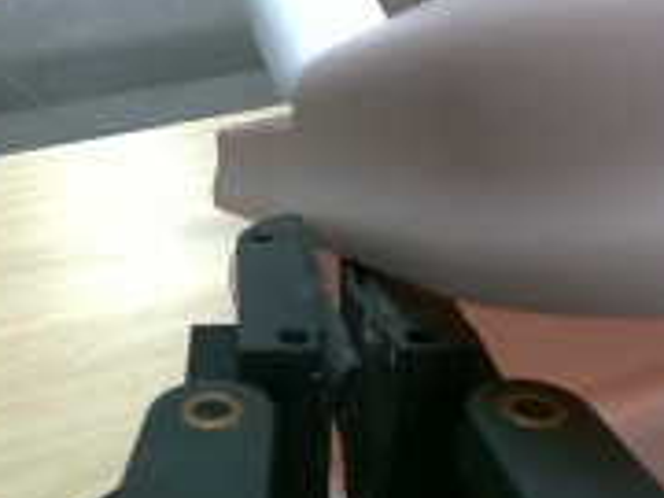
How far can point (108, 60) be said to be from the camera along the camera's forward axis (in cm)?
194.3

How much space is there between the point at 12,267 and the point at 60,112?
4.851ft

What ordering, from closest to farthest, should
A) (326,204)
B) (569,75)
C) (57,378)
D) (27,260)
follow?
(569,75)
(326,204)
(57,378)
(27,260)

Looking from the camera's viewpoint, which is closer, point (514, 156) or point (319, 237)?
point (514, 156)

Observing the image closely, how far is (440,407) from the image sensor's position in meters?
0.079

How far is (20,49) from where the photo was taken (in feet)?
6.536

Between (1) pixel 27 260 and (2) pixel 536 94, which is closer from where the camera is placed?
(2) pixel 536 94

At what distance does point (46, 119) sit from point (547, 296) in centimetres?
179.4

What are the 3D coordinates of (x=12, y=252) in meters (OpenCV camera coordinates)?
(-0.159, 0.002, 0.385)

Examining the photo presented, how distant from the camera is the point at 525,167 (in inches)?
2.77

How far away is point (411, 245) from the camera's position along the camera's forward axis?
8.5 centimetres

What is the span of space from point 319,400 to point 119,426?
0.807ft

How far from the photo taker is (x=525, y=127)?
0.225 feet

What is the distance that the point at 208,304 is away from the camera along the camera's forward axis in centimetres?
35.7

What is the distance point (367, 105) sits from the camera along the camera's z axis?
0.291 ft

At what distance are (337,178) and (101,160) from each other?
380 millimetres

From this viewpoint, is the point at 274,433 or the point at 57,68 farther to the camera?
the point at 57,68

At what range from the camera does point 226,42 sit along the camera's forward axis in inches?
79.76

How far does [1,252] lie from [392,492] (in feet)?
1.147

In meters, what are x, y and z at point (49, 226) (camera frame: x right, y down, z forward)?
(-0.146, -0.011, 0.400)

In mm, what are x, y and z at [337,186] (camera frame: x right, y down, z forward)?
(0, -8, 96)

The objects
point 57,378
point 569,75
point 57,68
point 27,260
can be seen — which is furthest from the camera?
point 57,68

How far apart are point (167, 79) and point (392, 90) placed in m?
1.874
